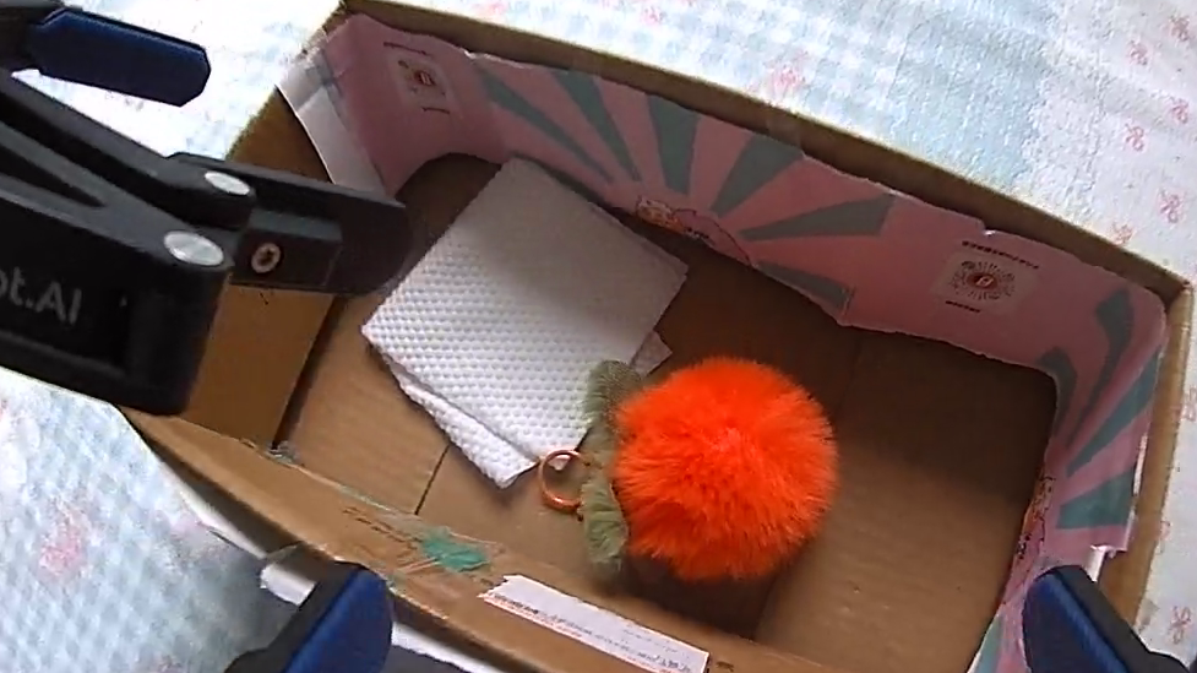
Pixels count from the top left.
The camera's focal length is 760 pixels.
**Ignore everything else; how wide is the orange pom-pom keychain?
1. 78 mm
2. 47 mm
3. 28 mm
4. 132 mm**
1.

**Let me know the depth of the orange pom-pom keychain.
1. 47 mm
2. 103 mm
3. 225 mm
4. 21 mm**
3.

